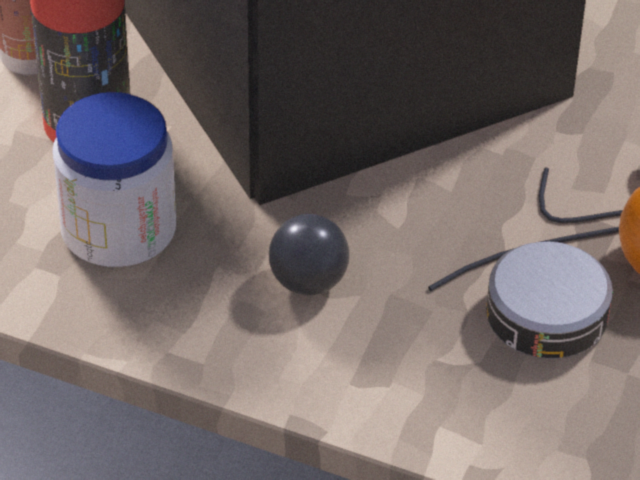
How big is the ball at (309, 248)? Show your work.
Actual span ≈ 5.5 cm
Edge pixels: (309, 214), (309, 294)
Apparent span = 294 − 214 = 80 px
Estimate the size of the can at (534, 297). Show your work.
Actual span ≈ 8.3 cm
Edge pixels: (488, 291), (609, 308)
Apparent span = √((609 − 488)² + (308 − 291)²) = 122 px
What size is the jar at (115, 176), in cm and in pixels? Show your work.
Actual span ≈ 12.2 cm
Edge pixels: (107, 93), (124, 265)
Apparent span = √((124 − 107)² + (265 − 93)²) = 173 px
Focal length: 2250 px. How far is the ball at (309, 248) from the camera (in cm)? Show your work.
Depth = focal length × actual span ÷ apparent span = 2250 × 5.5 ÷ 80 = 154.7 cm
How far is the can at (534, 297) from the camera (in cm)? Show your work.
Depth = focal length × actual span ÷ apparent span = 2250 × 8.3 ÷ 122 = 153.1 cm
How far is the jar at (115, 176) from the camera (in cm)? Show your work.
Depth = focal length × actual span ÷ apparent span = 2250 × 12.2 ÷ 173 = 158.7 cm
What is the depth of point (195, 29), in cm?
163.2
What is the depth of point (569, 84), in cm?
171.4
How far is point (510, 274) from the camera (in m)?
1.550
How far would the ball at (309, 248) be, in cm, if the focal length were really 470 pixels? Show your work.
Depth = focal length × actual span ÷ apparent span = 470 × 5.5 ÷ 80 = 32.3 cm
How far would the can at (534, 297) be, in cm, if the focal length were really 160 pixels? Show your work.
Depth = focal length × actual span ÷ apparent span = 160 × 8.3 ÷ 122 = 10.9 cm
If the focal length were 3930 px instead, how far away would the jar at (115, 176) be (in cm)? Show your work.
Depth = focal length × actual span ÷ apparent span = 3930 × 12.2 ÷ 173 = 277.1 cm
